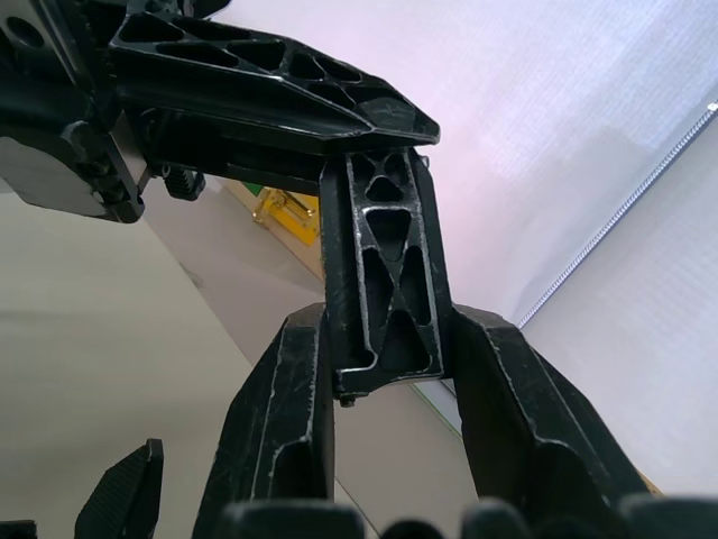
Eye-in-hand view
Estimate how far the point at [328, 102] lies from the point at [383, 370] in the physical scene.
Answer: 2.3 inches.
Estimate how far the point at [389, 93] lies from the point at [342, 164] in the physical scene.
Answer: 0.8 inches.
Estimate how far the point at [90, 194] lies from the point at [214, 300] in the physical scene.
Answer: 14.0 inches.
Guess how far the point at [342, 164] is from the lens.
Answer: 4.1 inches.
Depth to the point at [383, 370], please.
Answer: 3.6 inches.
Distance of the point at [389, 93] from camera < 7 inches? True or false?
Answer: True.
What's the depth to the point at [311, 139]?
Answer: 3.8 inches.
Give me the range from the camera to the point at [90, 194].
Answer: 4.1 inches.
